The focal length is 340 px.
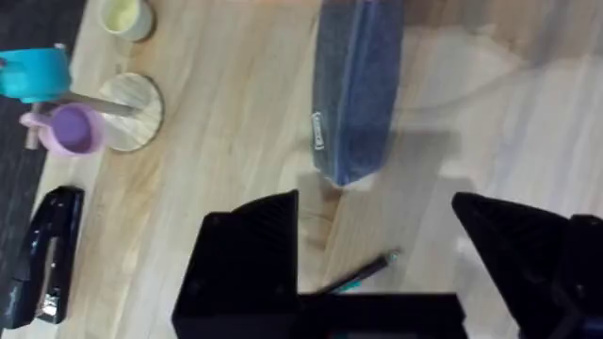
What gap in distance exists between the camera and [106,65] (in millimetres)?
456

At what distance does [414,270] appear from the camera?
37.3 centimetres

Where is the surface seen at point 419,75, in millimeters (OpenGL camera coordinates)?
(131, 105, -372)

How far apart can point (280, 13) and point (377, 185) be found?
0.231 m

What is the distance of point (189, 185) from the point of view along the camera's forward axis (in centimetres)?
43.1

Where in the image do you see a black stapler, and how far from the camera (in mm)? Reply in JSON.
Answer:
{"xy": [42, 250], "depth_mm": 434}

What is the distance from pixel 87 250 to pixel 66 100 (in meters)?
0.219

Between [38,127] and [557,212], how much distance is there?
51.7cm

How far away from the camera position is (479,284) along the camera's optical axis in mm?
359

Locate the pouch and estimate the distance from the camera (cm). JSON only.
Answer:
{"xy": [356, 89], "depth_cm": 29.9}

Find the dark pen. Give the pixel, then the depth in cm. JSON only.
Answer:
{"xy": [363, 273], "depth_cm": 37.8}

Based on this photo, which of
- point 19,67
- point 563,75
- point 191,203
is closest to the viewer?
point 19,67

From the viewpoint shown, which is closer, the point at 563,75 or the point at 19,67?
the point at 19,67

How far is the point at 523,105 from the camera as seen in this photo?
0.351 m

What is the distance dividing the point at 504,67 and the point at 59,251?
578 millimetres

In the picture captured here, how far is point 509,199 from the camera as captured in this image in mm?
353

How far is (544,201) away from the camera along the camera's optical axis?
34.7 cm

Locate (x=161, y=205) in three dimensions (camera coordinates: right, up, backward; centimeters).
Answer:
(-17.6, -4.2, -44.0)

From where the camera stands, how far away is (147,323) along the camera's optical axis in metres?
0.444

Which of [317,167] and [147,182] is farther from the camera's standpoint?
[147,182]
